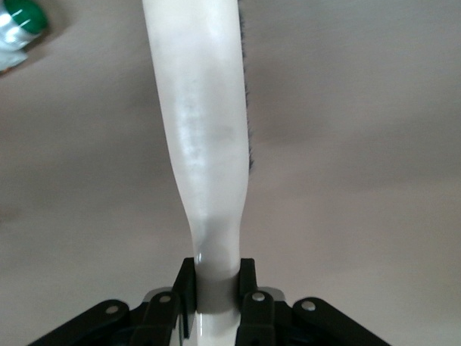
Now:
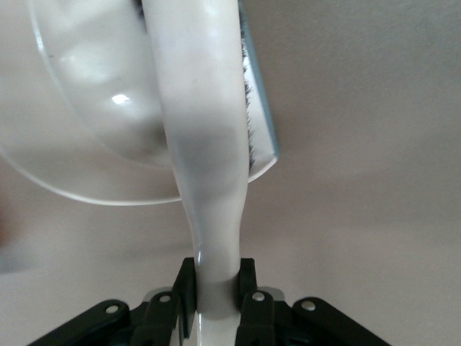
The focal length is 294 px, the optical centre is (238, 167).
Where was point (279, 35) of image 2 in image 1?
out of view
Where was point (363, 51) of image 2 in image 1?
[25, 156]
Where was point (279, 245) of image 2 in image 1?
[22, 276]
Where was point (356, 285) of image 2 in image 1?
[82, 300]
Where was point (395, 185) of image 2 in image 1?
[78, 238]
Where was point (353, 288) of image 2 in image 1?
[81, 301]
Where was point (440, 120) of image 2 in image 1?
[88, 201]
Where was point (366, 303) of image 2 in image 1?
hidden
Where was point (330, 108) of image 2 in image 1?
[19, 190]
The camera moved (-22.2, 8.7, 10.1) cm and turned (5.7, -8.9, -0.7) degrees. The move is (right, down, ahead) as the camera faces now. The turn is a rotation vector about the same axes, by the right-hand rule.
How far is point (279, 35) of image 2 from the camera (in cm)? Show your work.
Same point in image 1: out of view, so can't triangulate
Depth ≈ 18.7 cm
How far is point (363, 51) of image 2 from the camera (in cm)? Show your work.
Same point in image 1: (25, 156)
Lens distortion: small
Without the rotation = (25, 156) rotated by (-5.7, 8.9, 0.7) degrees = (88, 183)
Parallax in x = 88 - 363 = -275 px
Pixels from centre = 88 - 238 = -150 px
Depth = (focal length × move right - pixels from centre × move ahead) / parallax = (294 × (-22.2) - (-150) × 10.1) / (-275) = (-6526.8 - (-1515)) / (-275) = -5011.8 / (-275) = 18.2 cm
